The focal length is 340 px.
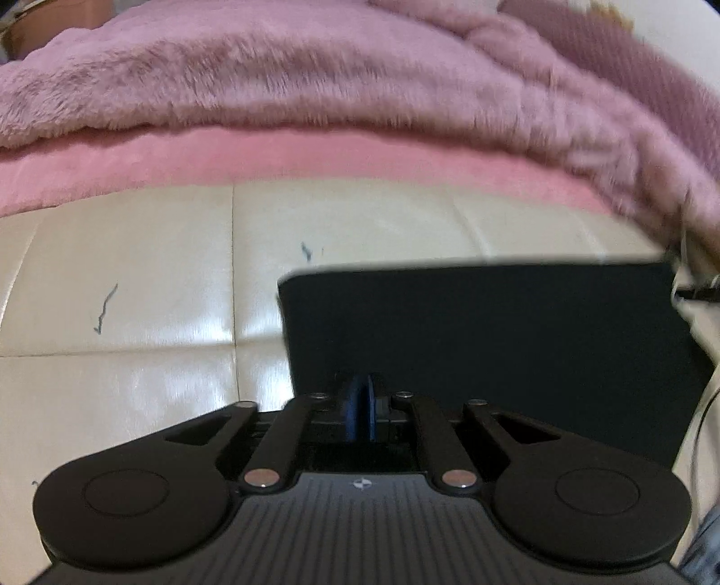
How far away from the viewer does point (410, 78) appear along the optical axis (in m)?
0.310

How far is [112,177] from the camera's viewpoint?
0.778ft

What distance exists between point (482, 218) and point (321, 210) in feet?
0.502

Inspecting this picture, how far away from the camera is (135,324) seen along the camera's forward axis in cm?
17.1

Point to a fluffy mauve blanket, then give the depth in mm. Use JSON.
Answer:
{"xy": [314, 76], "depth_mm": 285}

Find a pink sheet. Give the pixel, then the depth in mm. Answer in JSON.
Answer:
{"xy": [269, 157], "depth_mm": 286}

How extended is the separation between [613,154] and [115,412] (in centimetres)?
68.4

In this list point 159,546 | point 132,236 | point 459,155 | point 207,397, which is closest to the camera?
point 159,546

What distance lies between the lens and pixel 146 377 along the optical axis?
15.6 cm

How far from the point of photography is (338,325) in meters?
0.192

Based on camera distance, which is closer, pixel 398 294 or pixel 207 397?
pixel 207 397

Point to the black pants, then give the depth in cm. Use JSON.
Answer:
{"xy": [486, 341], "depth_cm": 20.8}

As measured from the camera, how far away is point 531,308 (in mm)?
233

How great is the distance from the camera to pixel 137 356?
16.1 cm

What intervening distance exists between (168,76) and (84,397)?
294 millimetres

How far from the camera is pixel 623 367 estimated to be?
0.729ft

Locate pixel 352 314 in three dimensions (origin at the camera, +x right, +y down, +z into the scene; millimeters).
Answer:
(-5, 8, 198)

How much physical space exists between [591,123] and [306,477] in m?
0.588

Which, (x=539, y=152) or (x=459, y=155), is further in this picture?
(x=539, y=152)

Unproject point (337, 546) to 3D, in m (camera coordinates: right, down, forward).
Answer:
(-0.004, 0.039, 0.042)
